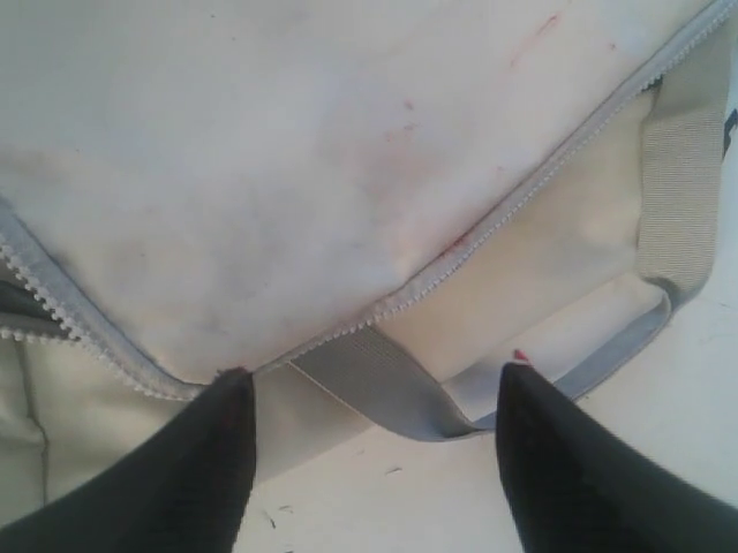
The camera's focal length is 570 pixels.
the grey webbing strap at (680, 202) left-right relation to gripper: right
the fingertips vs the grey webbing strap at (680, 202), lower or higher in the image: lower
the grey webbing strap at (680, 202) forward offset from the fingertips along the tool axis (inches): 6.7
